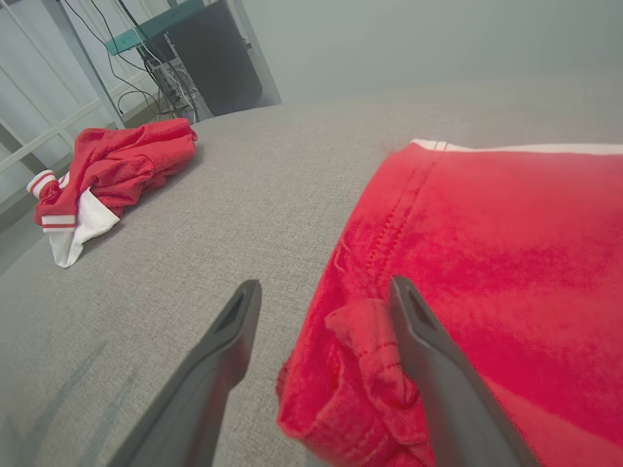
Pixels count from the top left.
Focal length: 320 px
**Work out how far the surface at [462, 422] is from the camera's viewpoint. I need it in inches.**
2.3 in.

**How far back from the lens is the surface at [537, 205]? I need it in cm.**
15.0 cm.

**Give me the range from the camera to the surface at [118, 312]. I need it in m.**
0.234 m.

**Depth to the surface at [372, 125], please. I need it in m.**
0.302 m.

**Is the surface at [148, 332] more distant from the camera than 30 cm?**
No.

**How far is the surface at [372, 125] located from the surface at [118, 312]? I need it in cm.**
26.1 cm.

